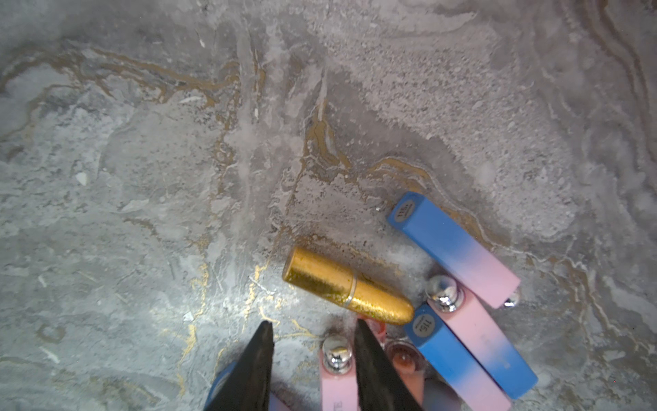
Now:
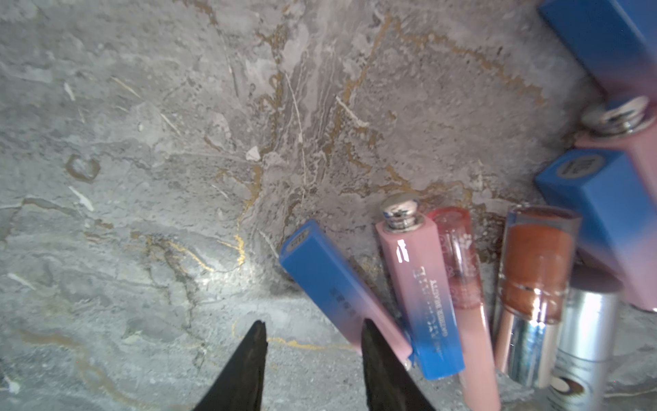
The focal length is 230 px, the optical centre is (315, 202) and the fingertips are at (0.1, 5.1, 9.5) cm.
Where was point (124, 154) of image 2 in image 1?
[85, 322]
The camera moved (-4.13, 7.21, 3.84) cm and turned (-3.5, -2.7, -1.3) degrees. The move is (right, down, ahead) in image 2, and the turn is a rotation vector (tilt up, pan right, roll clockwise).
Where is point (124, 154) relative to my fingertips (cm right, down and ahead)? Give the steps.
Same point in image 1: (85, 322)
Lens distortion: small, but non-square pixels can throw off triangulation
Estimated depth ≈ 10.1 cm
Right of the camera = (x − centre x) × depth / focal length = (124 − 315) × 10.1 / 230 = -8.4 cm
Down from the camera = (y − centre y) × depth / focal length = (154 − 202) × 10.1 / 230 = -2.1 cm
Offset = (right, down, depth) − fingertips = (-8.4, -2.1, 10.1) − (0.1, 5.1, 9.5) = (-8.5, -7.2, 0.6) cm
Would closing now pinch that exact spot? no
